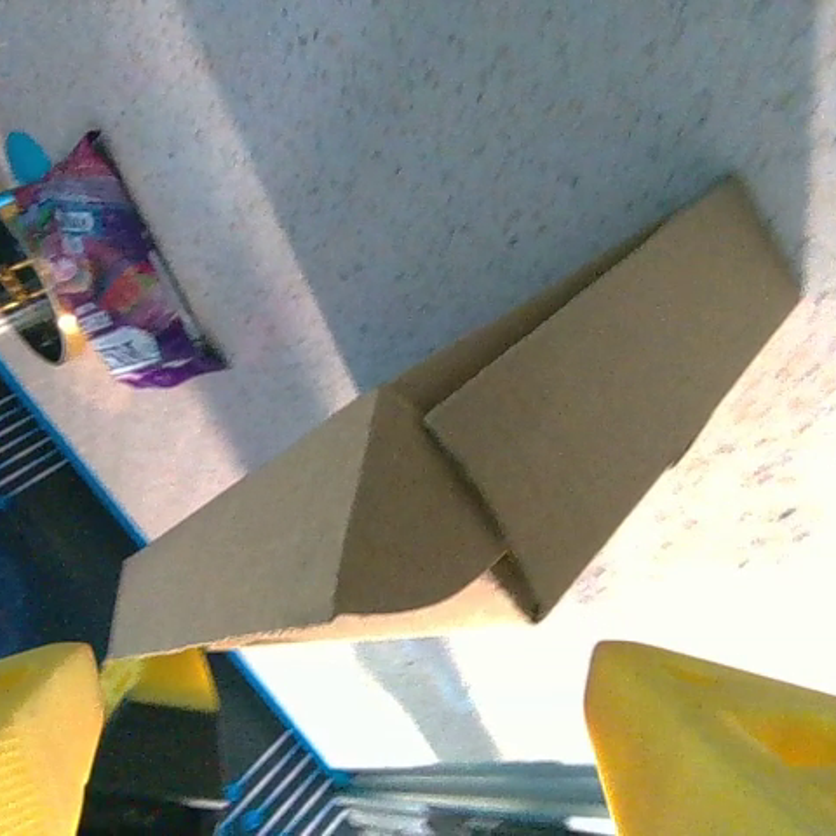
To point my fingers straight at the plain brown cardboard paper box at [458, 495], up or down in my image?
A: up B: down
A
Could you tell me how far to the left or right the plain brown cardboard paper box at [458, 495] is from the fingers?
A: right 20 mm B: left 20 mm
A
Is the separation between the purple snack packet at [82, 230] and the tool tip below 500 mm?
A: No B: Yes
B
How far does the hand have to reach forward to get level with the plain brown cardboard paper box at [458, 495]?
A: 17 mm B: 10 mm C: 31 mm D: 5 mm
C
